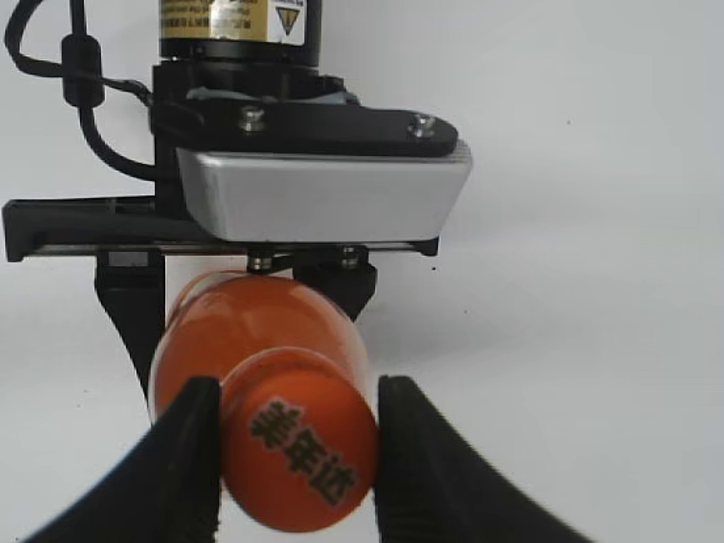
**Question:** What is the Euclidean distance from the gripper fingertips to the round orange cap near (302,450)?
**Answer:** 1.2 cm.

